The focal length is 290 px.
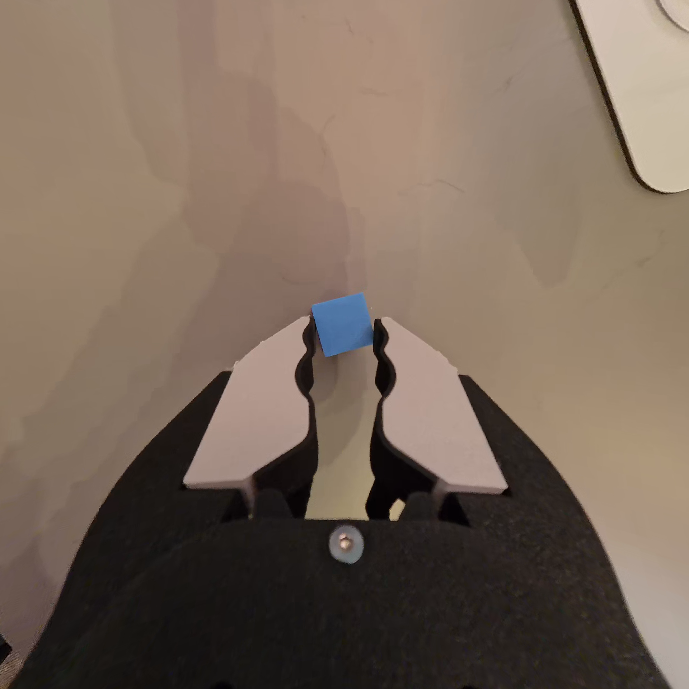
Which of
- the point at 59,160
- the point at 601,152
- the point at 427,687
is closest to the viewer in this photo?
the point at 427,687

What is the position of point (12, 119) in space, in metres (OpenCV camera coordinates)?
(-0.181, -0.122, 0.157)

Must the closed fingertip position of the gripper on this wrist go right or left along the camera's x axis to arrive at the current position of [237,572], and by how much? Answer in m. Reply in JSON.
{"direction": "left", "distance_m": 0.018}

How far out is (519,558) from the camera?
0.158ft

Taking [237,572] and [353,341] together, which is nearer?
[237,572]

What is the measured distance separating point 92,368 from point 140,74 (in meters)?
0.169

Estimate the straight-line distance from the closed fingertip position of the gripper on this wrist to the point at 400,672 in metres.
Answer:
0.118

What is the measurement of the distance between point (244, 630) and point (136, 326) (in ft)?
0.596

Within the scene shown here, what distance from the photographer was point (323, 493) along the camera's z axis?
195 mm

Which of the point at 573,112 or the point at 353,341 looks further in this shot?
the point at 573,112

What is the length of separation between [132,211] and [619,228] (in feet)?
0.997

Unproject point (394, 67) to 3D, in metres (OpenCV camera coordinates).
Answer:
(0.029, -0.162, 0.169)

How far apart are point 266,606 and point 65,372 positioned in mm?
206

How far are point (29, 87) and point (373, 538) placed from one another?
0.877 feet

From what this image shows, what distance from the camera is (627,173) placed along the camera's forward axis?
0.609 ft

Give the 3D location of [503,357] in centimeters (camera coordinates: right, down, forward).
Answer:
(10.7, 0.9, 19.4)

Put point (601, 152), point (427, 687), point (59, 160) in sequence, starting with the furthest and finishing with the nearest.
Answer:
point (601, 152)
point (59, 160)
point (427, 687)

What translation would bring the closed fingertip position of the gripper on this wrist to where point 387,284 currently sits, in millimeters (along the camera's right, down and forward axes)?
(27, -28, 40)

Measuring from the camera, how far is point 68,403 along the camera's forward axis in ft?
0.578

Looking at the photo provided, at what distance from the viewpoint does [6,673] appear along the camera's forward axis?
30.7cm

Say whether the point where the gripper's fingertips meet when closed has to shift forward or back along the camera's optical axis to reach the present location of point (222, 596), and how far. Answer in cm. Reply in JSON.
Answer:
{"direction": "back", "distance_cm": 10.0}

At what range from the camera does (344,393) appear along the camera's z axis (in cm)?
18.9

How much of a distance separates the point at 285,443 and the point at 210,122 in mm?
189

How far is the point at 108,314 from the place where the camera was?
0.172 metres

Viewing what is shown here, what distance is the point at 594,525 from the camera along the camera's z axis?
21.3 cm

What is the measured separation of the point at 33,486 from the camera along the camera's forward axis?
17.9 cm

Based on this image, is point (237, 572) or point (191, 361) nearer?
point (237, 572)
